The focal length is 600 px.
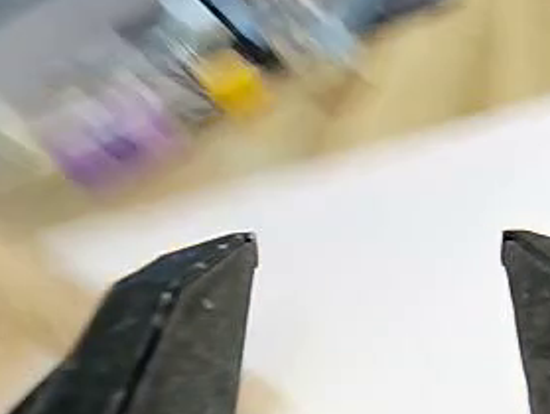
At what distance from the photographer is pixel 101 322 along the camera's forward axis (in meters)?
0.07

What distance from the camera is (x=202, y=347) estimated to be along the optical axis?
0.07 meters

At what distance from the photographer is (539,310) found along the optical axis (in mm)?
77

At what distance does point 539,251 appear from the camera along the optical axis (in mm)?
79
